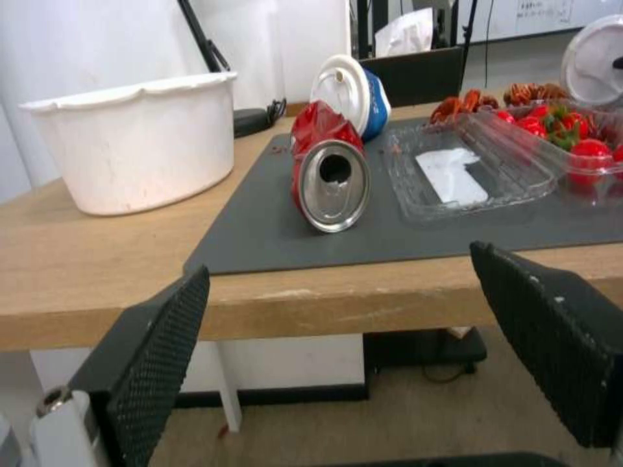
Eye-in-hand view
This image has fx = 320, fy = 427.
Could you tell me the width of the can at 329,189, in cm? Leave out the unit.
5.5
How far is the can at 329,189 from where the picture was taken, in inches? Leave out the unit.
9.4
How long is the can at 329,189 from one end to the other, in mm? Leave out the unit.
100
